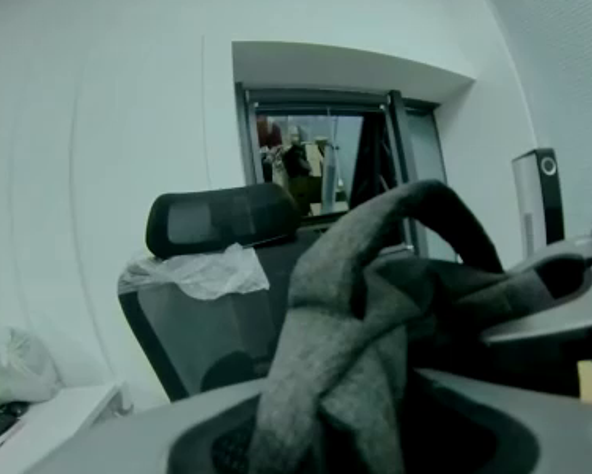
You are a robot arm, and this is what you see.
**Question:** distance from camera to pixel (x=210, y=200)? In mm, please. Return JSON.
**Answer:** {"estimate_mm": 648}

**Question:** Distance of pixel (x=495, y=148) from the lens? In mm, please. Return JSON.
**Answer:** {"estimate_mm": 1014}

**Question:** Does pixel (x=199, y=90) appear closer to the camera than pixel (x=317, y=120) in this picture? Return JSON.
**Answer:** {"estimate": true}

